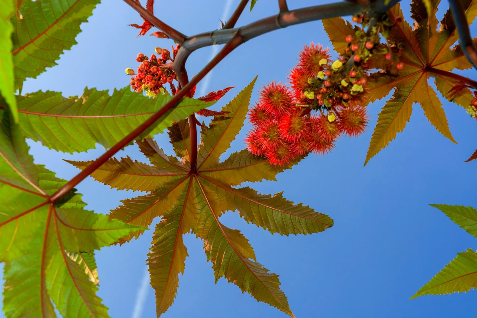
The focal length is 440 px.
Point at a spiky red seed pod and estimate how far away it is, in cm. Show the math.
Position in the image: (313, 59)
Opposite edges: (303, 73), (321, 45)
Span in pixels = sqrt((321 - 303)^2 + (73 - 45)^2) = 33 px
Physical span: about 2.4 cm
Depth = focal length * physical span / span in pixels = 440 * 2.4 / 33 = 32.0 cm
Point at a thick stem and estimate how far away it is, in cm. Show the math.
Position in the image: (148, 121)
Opposite edges: (48, 200), (241, 39)
Span in pixels = sqrt((241 - 48)^2 + (200 - 39)^2) = 251 px
Physical span: about 16.9 cm
Depth = focal length * physical span / span in pixels = 440 * 16.9 / 251 = 29.6 cm
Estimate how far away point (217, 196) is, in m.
0.453
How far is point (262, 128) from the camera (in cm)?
36.7
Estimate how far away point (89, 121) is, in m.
0.317
